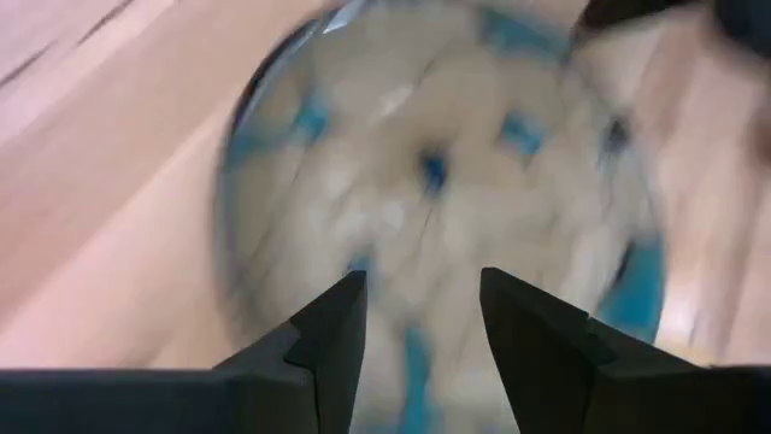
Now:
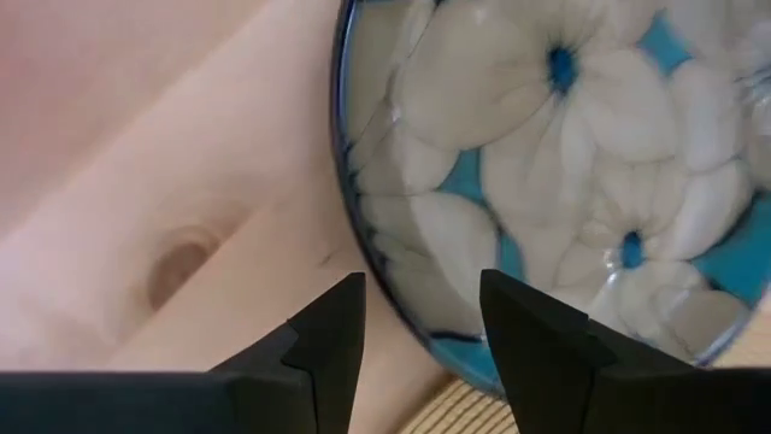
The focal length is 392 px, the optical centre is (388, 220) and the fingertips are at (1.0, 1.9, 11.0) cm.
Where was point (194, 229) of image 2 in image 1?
[122, 355]
